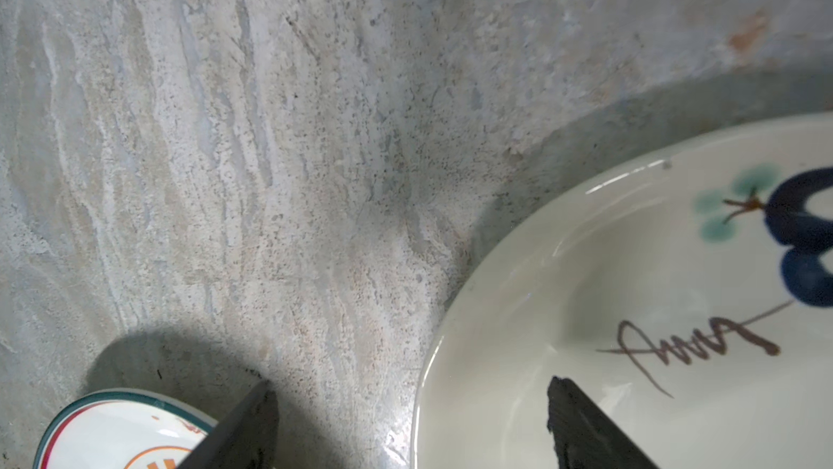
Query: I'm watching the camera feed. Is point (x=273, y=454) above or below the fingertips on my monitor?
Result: Below.
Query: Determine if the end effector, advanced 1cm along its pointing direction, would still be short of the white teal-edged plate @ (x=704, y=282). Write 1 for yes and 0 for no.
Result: 1
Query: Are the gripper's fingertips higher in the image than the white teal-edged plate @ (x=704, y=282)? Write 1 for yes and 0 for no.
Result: 0.
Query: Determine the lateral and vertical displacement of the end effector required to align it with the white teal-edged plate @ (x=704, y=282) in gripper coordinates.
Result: Right 8.5cm; up 2.1cm.
